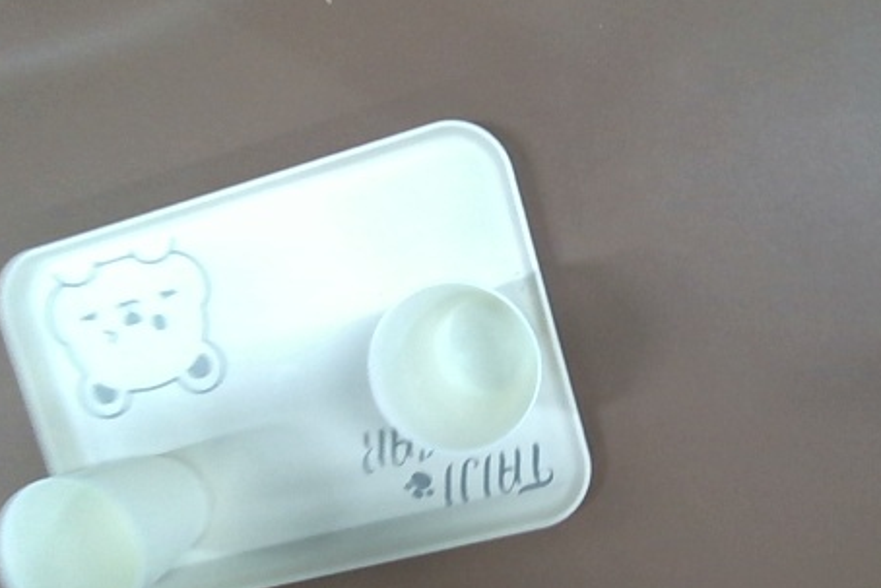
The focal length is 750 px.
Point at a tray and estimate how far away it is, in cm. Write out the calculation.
Position in the image: (196, 330)
Edges: (239, 184), (343, 568)
Apparent span = √((343 − 239)² + (568 − 184)²) = 398 px
Real span ≈ 22.4 cm
Distance = focal length × real span / apparent span = 750 × 22.4 / 398 = 42.2 cm
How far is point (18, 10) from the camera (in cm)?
41.7
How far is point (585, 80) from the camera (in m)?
0.386
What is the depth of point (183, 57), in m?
0.409
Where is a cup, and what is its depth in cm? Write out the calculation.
Position in the image: (84, 538)
Edges: (47, 480), (148, 584)
Apparent span = √((148 − 47)² + (584 − 480)²) = 145 px
Real span ≈ 7.0 cm
Distance = focal length × real span / apparent span = 750 × 7.0 / 145 = 36.2 cm
